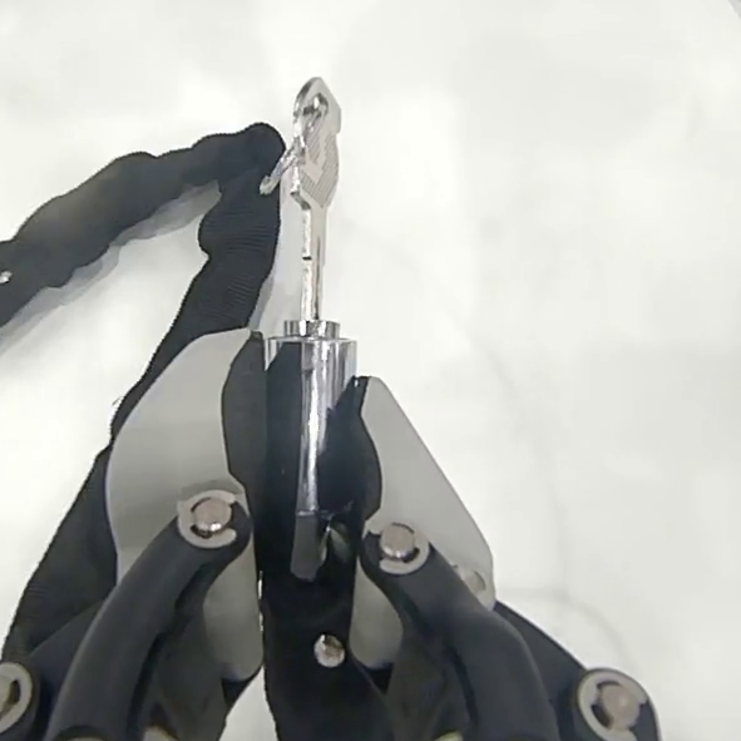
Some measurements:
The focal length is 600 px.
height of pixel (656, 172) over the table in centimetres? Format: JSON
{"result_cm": 0.0}
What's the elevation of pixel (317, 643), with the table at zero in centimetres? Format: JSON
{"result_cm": 7.6}
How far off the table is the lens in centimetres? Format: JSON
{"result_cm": 19.2}
